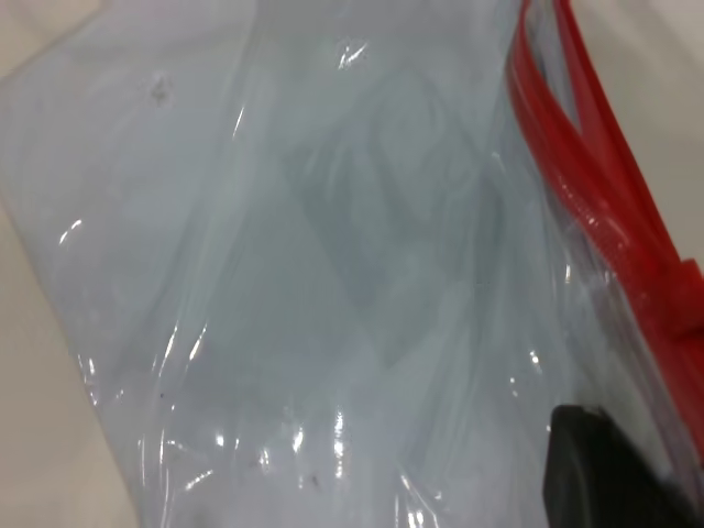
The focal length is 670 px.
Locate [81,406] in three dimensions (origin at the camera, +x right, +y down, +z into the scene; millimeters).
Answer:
(-109, 57, 279)

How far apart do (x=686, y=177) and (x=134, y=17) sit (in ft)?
0.799

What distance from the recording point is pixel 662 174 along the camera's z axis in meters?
0.241

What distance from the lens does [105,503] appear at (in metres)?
0.268

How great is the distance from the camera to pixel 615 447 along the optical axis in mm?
105

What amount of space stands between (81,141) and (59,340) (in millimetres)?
89

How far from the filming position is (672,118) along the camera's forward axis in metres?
0.247

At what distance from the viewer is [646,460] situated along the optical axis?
10.1 centimetres

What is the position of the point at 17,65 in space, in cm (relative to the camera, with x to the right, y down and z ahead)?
(-15.5, -9.7, 31.8)

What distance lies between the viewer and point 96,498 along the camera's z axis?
26.9 cm

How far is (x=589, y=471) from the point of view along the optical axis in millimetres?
110

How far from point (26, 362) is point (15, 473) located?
0.046 metres

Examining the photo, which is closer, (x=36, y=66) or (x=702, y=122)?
(x=702, y=122)

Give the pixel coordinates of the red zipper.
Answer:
(600, 197)

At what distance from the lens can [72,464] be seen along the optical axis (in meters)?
0.275

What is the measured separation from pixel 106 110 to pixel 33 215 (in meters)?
0.057
